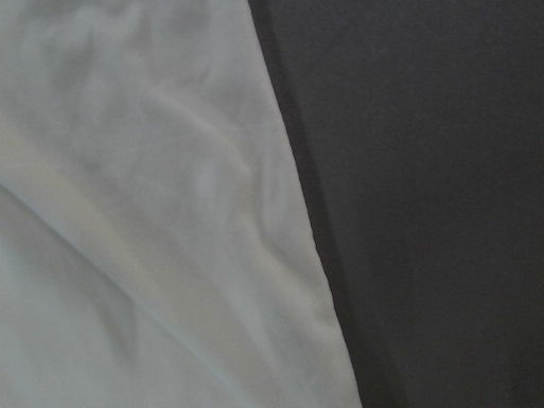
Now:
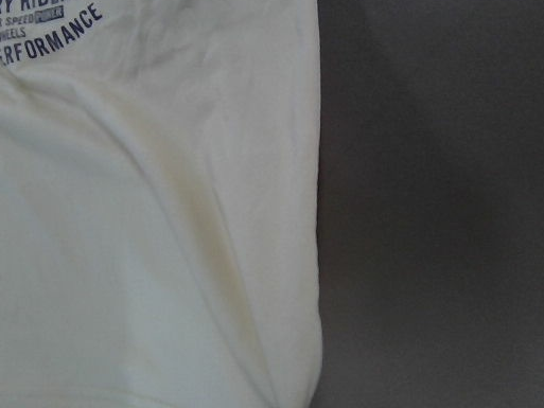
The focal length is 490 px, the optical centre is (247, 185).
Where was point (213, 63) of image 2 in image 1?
[57, 3]
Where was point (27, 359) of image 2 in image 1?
out of view
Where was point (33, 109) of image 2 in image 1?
out of view
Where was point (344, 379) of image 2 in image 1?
out of view
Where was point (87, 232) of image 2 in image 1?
out of view
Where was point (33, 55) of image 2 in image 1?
out of view
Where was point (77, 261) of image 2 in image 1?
out of view
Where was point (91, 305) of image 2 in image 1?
out of view
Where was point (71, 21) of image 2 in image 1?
out of view
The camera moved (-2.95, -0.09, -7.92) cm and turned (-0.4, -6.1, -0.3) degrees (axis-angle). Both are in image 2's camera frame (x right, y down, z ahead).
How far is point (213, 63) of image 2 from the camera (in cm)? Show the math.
Same point in image 1: (57, 3)
Lens distortion: small
With the camera's turn undone = (57, 3) rotated by (0.4, 6.1, 0.3) degrees = (115, 5)
Shift in x = 115 - 213 = -98 px
Pixels from centre = 115 - 247 = -132 px
Depth = (focal length * move right - pixels from centre * move ahead) / shift = (490 * (-2.95) - (-132) * (-7.92)) / (-98) = (-1445.5 - 1045.44) / (-98) = -2490.94 / (-98) = 25.4 cm
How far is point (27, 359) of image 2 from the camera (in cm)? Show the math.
Same point in image 1: out of view, so can't triangulate
Estimated depth ≈ 30.3 cm
